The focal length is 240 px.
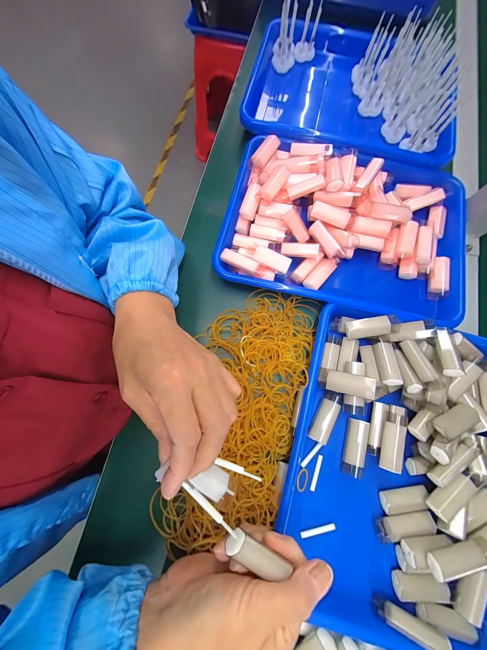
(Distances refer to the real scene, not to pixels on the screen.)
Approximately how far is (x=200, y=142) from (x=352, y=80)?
1038 millimetres

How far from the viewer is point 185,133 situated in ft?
4.154

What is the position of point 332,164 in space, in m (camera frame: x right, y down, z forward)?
(0.127, -0.228, 0.335)

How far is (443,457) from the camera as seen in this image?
24.3 cm

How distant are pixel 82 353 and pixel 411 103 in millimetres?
571

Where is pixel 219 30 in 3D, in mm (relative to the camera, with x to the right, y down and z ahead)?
(-76, -952, 762)

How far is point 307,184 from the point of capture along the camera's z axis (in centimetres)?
32.2

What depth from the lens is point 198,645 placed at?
0.493ft

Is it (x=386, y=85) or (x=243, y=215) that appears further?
(x=386, y=85)

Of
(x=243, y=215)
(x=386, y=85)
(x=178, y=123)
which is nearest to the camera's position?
(x=243, y=215)

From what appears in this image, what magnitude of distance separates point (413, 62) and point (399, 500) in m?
0.620

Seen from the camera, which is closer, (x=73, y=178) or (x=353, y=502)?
(x=73, y=178)

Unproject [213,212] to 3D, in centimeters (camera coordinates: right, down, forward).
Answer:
(-4.6, -17.4, 36.4)

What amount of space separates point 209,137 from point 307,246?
46.71 inches

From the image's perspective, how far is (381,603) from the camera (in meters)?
0.233

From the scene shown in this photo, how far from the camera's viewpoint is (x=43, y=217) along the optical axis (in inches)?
6.32

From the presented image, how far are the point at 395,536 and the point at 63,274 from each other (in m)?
0.401

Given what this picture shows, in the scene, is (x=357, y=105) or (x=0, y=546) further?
(x=357, y=105)

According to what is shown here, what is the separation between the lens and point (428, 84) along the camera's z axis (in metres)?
0.362

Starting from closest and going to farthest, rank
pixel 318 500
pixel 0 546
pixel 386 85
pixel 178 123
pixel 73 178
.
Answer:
pixel 0 546
pixel 73 178
pixel 318 500
pixel 386 85
pixel 178 123

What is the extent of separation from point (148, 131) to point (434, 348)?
1.764m

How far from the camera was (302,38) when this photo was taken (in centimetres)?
41.1

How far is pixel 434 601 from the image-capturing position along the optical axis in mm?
238
